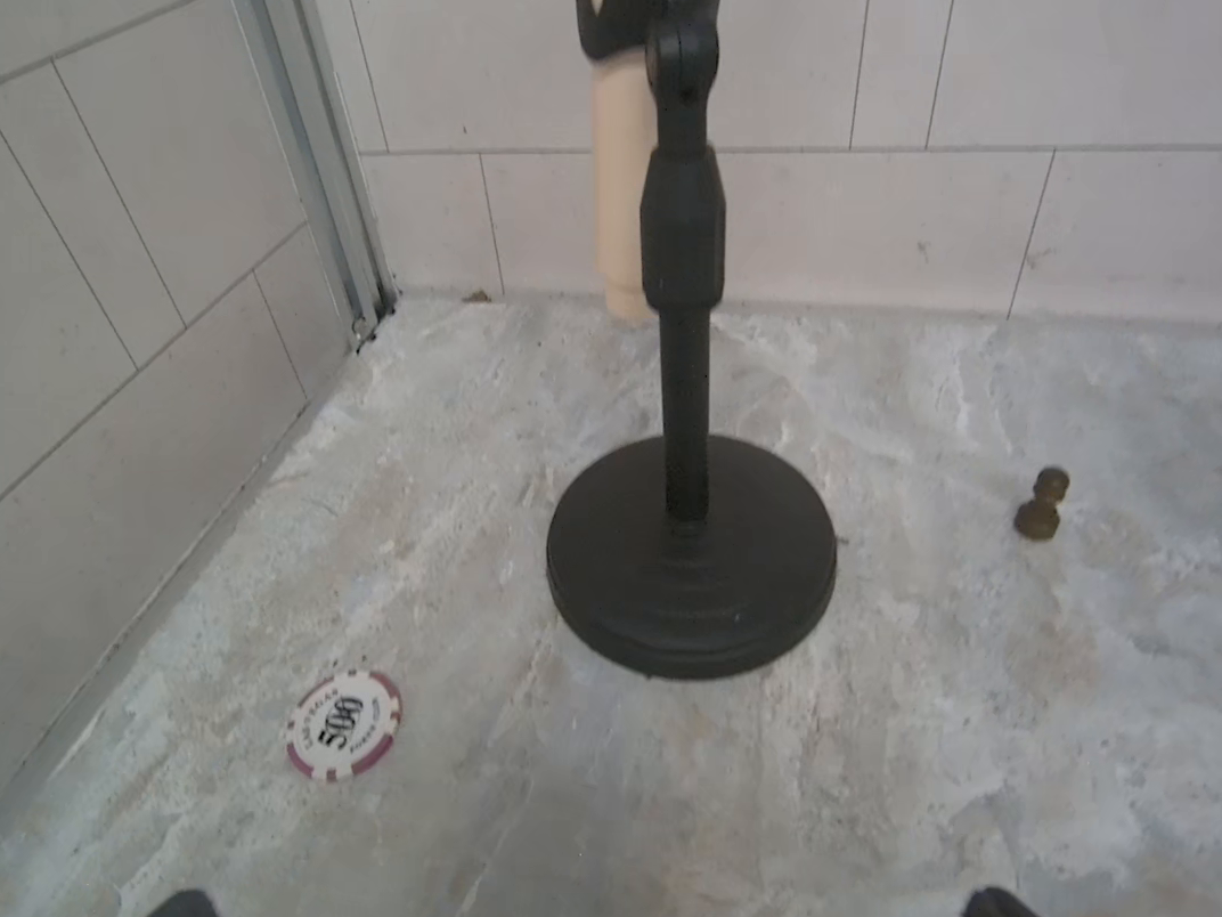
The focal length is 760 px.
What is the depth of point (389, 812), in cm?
24.3
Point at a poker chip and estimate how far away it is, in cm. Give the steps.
Pixel: (343, 723)
Edge pixels: (319, 683), (369, 766)
Apparent size = √((369 - 319)² + (766 - 683)²) = 97 px
Real size ≈ 3.6 cm
Depth = focal length · real size / apparent size = 760 · 3.6 / 97 = 28.2 cm
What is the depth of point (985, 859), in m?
0.21
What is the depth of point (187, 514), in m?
0.36
